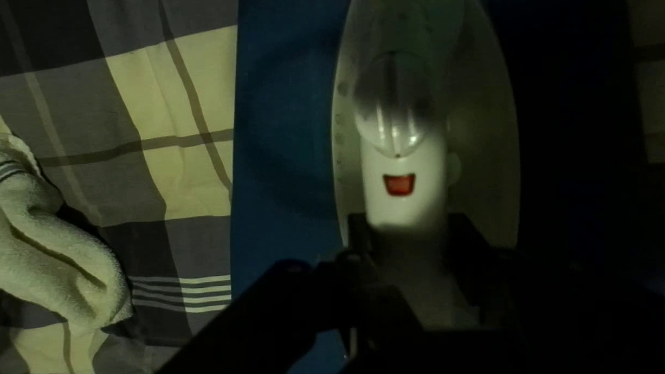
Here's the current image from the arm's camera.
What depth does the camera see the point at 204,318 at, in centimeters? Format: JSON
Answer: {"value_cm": 39.6}
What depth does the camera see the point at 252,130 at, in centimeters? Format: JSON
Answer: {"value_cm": 28.9}
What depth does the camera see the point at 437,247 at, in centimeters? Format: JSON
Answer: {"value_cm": 14.7}
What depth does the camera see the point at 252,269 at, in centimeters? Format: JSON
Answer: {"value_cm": 33.6}
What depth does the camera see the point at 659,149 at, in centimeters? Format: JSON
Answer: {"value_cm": 23.7}
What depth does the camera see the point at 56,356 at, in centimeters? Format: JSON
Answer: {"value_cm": 50.5}
